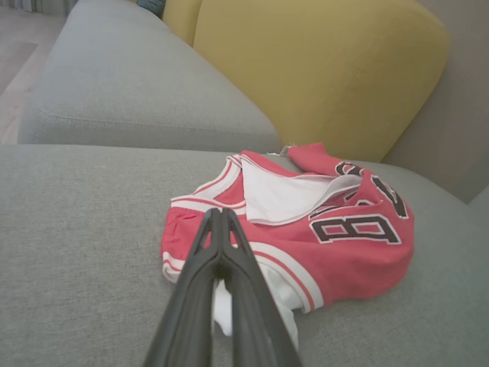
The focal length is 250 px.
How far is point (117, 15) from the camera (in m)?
1.277
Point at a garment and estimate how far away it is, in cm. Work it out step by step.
Pixel: (326, 219)
Edges: (197, 188), (394, 284)
Span in the image = sqrt((394 - 197)**2 + (284 - 188)**2) = 219 px
Physical span ~ 20.3 cm
Depth = focal length * physical span / span in the image = 250 * 20.3 / 219 = 23.2 cm
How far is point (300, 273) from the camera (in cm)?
16.5
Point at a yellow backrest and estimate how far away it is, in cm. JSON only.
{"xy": [335, 61], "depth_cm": 53.4}
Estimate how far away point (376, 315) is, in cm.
20.4
